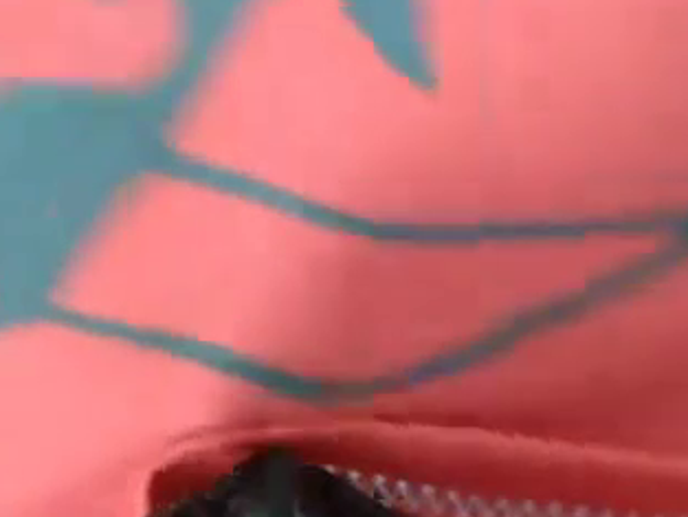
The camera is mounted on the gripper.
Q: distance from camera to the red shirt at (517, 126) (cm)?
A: 10.0 centimeters
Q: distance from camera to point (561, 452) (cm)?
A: 11.7 centimeters
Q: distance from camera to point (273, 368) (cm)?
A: 11.4 centimeters
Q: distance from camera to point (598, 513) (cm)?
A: 12.1 centimeters
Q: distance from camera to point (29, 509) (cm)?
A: 12.7 centimeters
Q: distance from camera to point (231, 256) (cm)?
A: 10.8 centimeters
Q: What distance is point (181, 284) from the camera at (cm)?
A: 11.0 centimeters
